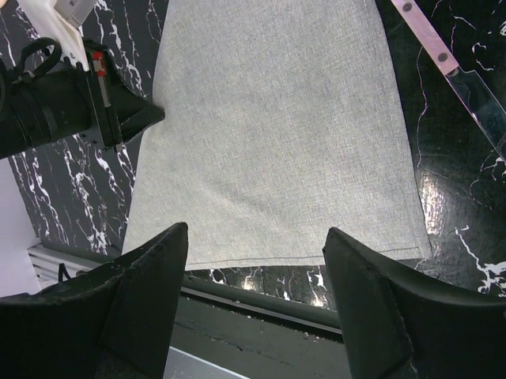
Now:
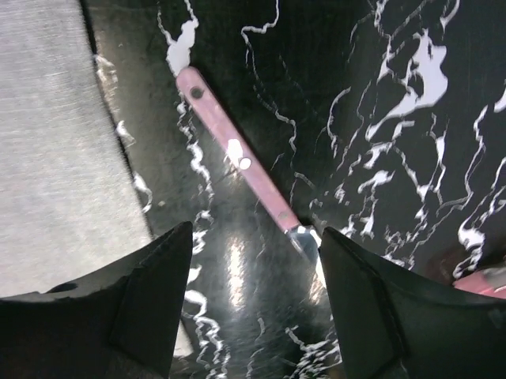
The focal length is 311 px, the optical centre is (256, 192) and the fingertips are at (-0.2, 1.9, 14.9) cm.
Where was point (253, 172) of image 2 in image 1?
[413, 14]
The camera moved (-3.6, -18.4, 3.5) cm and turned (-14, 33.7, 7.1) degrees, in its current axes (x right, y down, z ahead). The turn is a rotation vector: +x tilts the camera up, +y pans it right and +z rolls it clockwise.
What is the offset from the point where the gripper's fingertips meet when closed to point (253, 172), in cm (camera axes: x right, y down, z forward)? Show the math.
Match in image 1: (413, 14)
Lens distortion: small
Without the rotation = (413, 14) rotated by (14, -33.7, -7.1) degrees = (198, -90)
Parallax in y = -90 - 172 = -262 px
Pixels from centre = -90 - 192 = -282 px
Depth = (focal length * move down - pixels from centre * move ahead) / parallax = (311 * (-18.4) - (-282) * 3.5) / (-262) = (-5722.4 - (-987)) / (-262) = -4735.4 / (-262) = 18.1 cm
Right of the camera = (x - centre x) * depth / focal length = (253 - 256) * 18.1 / 311 = -0.2 cm
Down from the camera = (y - centre y) * depth / focal length = (172 - 192) * 18.1 / 311 = -1.2 cm
Offset = (right, down, depth) - fingertips = (-0.2, -1.2, 18.1) - (-0.2, 1.9, 14.9) = (0.0, -3.1, 3.2) cm
Between the fingers? no
